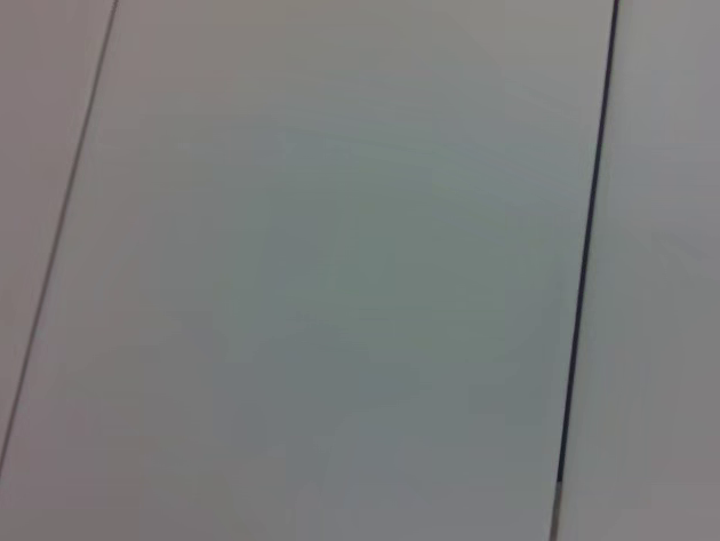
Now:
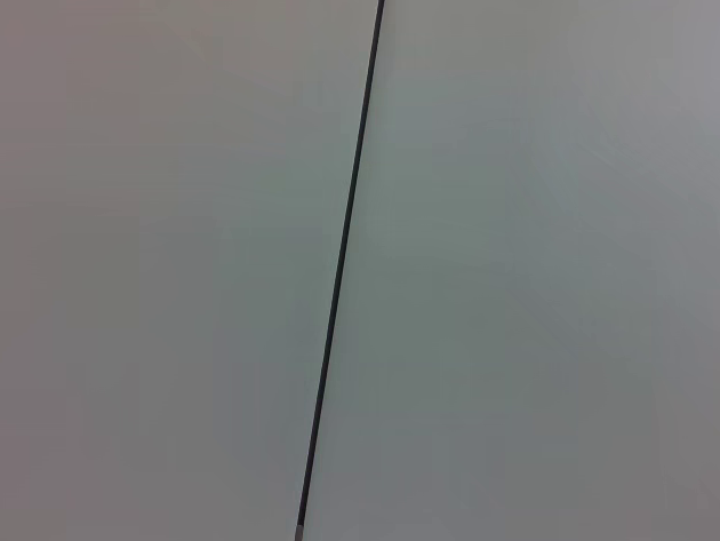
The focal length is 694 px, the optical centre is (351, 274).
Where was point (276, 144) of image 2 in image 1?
[520, 132]
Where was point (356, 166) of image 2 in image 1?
[599, 145]
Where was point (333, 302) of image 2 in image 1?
[580, 277]
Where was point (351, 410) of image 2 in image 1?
[603, 378]
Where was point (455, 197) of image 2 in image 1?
[704, 168]
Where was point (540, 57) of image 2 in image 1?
out of view
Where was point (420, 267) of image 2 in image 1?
[668, 239]
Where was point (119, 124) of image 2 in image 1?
[382, 128]
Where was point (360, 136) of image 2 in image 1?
[602, 116]
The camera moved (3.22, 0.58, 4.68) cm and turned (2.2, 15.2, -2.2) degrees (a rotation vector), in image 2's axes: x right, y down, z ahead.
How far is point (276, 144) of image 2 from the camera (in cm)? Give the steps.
In image 1: (520, 132)
Lens distortion: small
Without the rotation = (520, 132) rotated by (-2.2, -15.2, 2.2) degrees = (337, 166)
Disparity in x = 337 − 276 = 61 px
Pixels from centre = 337 − 351 = -14 px
Depth = (focal length × move right − pixels from centre × move ahead) / disparity = (694 × 3.22 − (-14) × 4.68) / 61 = (2234.68 − (-65.52)) / 61 = 2300.2 / 61 = 37.7 cm
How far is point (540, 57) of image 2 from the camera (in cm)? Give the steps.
In image 1: out of view, so can't triangulate
Depth ≈ 42.0 cm
